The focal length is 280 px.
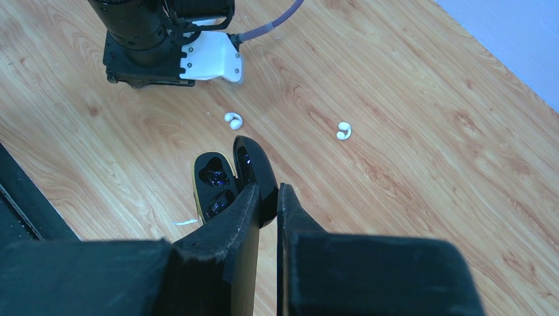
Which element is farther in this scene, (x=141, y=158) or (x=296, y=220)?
(x=141, y=158)

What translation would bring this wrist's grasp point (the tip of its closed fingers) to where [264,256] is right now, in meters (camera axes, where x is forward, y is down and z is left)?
(0.235, 0.118, 0.011)

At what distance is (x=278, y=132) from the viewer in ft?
1.41

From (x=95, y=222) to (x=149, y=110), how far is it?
6.66 inches

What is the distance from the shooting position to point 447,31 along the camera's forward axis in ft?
1.70

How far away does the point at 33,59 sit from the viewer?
16.23 inches

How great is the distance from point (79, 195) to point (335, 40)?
45.6 centimetres

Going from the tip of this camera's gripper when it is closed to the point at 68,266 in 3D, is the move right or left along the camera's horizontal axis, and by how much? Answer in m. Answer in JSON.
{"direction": "left", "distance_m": 0.019}

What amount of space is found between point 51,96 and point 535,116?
0.79 m

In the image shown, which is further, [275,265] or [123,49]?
[275,265]

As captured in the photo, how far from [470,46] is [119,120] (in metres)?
0.61

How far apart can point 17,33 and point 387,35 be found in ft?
1.94

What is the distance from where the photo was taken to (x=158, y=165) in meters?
0.40

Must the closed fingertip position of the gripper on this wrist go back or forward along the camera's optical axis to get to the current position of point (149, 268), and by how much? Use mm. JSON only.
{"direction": "back", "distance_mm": 113}

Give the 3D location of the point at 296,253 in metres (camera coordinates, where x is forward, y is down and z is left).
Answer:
(0.034, 0.012, -0.002)

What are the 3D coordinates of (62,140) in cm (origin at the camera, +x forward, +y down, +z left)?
(38.9, -2.2, 29.7)

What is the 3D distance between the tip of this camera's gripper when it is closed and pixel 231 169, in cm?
2.4

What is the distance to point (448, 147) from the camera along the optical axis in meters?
0.46

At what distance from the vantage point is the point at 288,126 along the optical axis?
0.43 metres

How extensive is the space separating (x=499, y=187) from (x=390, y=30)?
1.054 ft

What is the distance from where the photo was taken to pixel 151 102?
1.372ft

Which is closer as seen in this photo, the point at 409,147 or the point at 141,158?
the point at 141,158

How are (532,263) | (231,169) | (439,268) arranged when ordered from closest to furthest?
(439,268)
(231,169)
(532,263)

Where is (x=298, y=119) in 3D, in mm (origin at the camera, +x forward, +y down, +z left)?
(440, -57, -34)

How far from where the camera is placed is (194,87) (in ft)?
1.42

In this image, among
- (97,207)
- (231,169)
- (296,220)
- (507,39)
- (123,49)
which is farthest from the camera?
(507,39)

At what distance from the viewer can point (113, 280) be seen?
0.105ft
